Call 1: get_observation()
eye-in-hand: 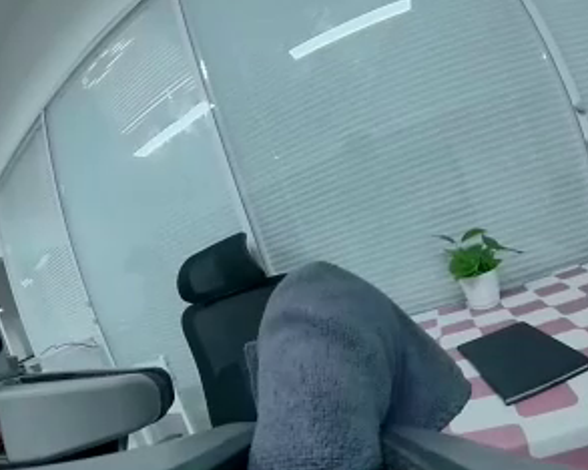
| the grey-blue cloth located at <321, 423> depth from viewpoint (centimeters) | 7.7 |
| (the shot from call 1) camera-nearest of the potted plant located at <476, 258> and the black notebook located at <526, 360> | black notebook |
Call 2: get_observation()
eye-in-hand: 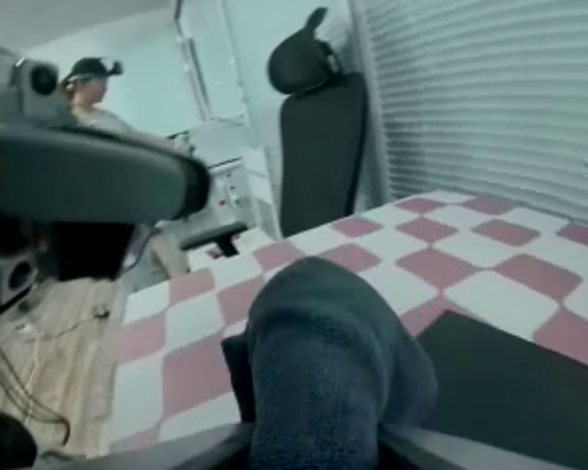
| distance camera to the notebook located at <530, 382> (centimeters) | 14.4 |
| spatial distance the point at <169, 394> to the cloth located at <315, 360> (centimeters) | 19.3 |
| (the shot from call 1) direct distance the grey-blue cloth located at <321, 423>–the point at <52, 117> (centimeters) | 217.7 |
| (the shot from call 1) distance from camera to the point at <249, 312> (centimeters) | 94.7 |
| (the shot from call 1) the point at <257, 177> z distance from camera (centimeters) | 105.0 |
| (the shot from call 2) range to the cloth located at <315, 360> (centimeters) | 9.0 |
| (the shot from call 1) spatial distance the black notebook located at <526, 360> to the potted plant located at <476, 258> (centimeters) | 34.3 |
